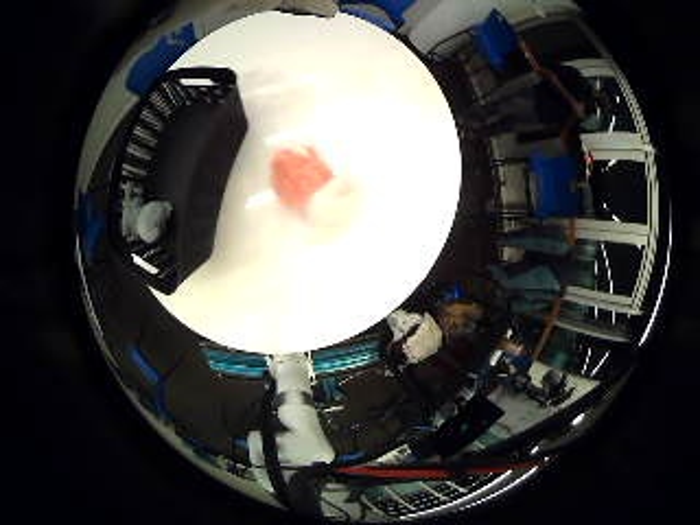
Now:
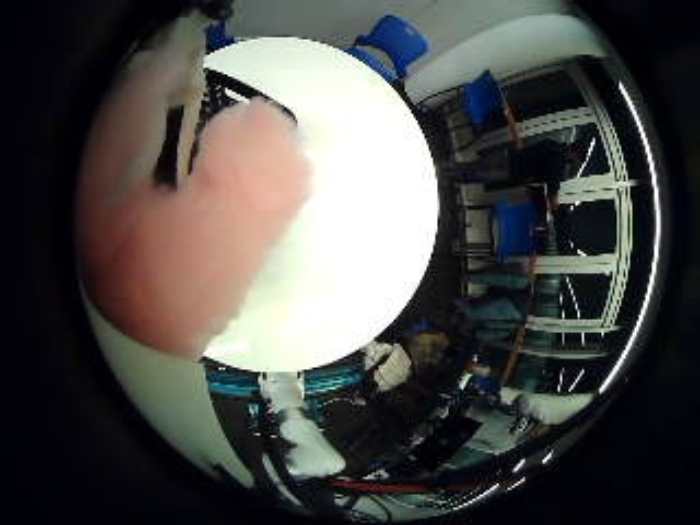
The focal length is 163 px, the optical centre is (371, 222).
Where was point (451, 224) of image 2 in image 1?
[483, 181]
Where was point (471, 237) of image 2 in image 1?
[506, 195]
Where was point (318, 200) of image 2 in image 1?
hidden
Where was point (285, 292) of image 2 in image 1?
[272, 270]
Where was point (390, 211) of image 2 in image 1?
[394, 161]
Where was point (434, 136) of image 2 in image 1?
[451, 85]
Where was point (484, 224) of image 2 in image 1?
[519, 181]
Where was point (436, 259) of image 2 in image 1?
[471, 220]
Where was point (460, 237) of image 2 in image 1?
[494, 195]
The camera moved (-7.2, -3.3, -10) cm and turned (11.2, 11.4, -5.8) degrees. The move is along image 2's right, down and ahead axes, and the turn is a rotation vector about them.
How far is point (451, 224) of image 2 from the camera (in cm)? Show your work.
Match in image 1: (483, 181)
Lens distortion: too large to triangulate
Depth ≈ 220.9 cm
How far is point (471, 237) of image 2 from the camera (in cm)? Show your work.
Match in image 1: (506, 195)
Lens distortion: too large to triangulate
Depth ≈ 235.8 cm
